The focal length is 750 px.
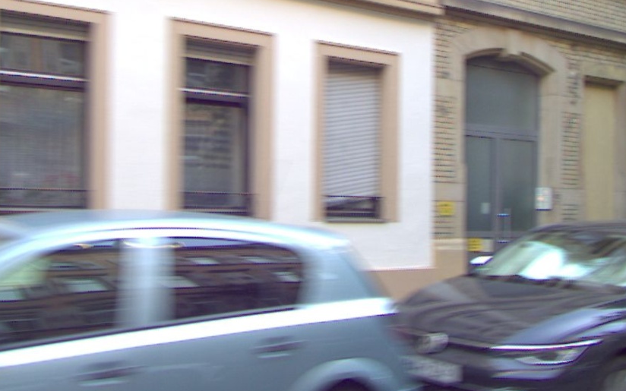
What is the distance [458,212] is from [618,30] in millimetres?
4754

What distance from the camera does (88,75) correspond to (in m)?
7.97

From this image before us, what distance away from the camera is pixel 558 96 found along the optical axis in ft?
42.2

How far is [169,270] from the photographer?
11.1 feet

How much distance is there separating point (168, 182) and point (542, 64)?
23.2 feet

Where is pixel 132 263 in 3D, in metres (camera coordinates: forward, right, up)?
(3.25, -0.80, -0.29)

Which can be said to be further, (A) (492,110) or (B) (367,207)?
(A) (492,110)

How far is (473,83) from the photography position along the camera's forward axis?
1194cm

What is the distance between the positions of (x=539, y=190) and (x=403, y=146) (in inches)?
126

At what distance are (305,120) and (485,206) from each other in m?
3.86

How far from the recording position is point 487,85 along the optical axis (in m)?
12.2

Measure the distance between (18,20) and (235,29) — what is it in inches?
103

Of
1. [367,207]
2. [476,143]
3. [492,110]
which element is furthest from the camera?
[492,110]

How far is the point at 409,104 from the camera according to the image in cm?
1083

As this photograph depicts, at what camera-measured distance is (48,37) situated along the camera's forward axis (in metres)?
7.81

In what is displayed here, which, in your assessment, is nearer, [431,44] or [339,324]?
[339,324]

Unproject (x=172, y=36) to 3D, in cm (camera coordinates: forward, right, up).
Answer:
(857, -164, 178)

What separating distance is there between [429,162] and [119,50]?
4.90m

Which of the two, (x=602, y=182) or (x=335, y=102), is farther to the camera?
(x=602, y=182)

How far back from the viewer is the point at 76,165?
831cm

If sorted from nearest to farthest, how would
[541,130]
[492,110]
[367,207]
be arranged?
[367,207], [541,130], [492,110]

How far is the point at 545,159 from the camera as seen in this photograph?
501 inches

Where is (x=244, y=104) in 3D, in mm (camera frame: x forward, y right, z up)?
(9663, -903, 1133)
